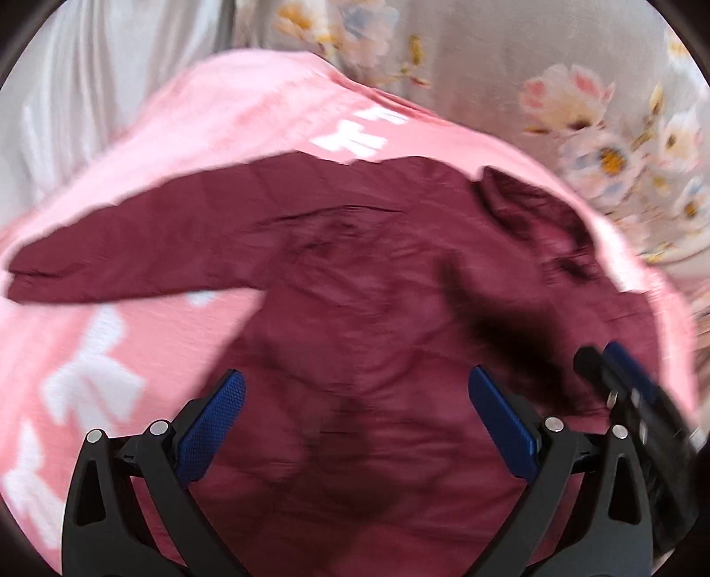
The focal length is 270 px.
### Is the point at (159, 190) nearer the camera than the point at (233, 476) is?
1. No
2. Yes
1

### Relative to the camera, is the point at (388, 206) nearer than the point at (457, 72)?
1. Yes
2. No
1

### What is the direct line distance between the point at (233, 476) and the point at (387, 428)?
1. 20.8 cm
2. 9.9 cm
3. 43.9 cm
2

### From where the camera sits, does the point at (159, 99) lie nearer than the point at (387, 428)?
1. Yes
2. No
2

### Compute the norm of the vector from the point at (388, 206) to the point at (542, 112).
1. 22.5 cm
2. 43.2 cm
2

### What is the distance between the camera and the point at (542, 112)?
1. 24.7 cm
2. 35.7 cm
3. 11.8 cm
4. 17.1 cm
2

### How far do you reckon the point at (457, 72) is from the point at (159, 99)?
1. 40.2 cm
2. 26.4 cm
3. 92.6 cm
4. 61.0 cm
4

